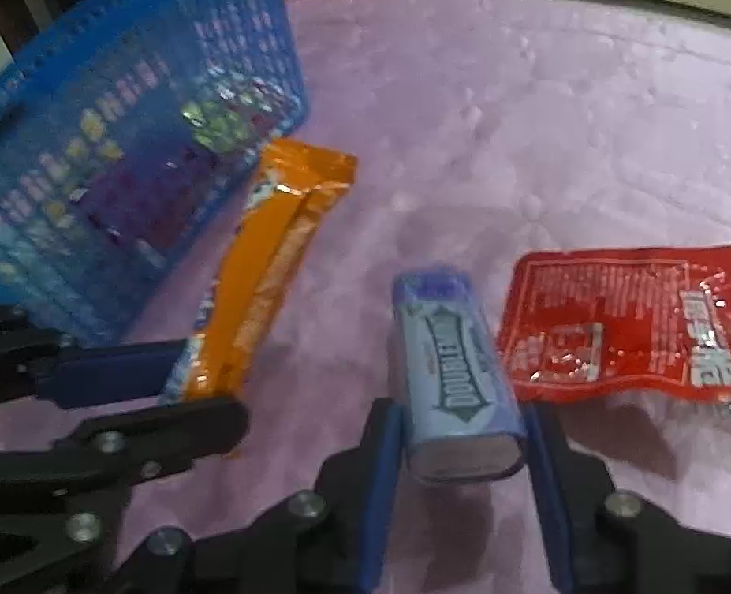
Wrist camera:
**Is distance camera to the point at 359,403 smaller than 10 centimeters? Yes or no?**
no

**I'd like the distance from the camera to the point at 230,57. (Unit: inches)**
8.0

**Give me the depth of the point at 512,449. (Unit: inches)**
4.0

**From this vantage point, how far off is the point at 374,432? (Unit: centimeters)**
10.3

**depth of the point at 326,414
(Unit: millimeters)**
176

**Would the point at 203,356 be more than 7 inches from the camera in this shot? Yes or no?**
no

